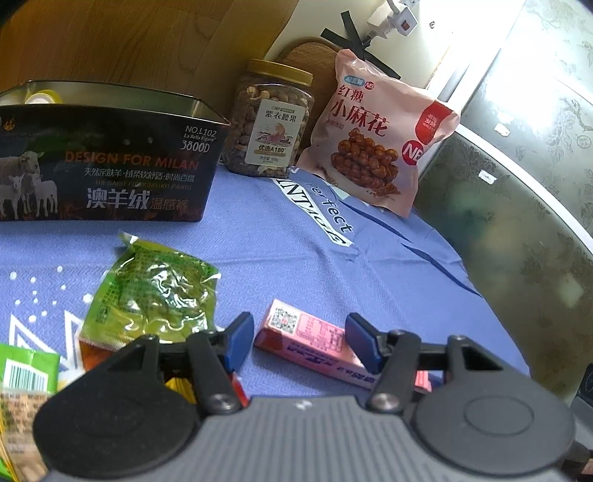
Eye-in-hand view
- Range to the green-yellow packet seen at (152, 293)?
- About 122mm.
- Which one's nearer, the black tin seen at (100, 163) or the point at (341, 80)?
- The black tin seen at (100, 163).
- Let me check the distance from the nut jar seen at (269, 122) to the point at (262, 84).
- About 51mm.
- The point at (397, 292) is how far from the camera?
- About 271mm.
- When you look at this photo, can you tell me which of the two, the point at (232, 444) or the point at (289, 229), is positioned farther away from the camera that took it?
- The point at (289, 229).
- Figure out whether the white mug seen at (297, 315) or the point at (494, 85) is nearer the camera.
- No white mug visible.
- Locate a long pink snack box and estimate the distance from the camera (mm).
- (313, 343), 138mm
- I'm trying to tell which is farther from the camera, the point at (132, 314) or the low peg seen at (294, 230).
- No low peg in view.
